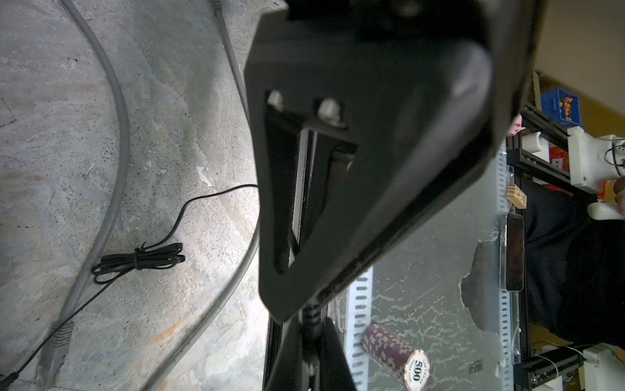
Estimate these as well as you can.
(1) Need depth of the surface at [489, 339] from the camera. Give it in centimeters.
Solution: 41.4 cm
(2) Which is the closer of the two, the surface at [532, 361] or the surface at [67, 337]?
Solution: the surface at [67, 337]
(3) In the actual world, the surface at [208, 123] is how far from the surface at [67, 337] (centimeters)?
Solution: 20.5 cm
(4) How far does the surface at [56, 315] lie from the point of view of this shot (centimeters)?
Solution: 17.3 cm
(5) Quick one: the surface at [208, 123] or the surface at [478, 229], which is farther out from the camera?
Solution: the surface at [478, 229]
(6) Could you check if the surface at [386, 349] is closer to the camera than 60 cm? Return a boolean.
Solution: true
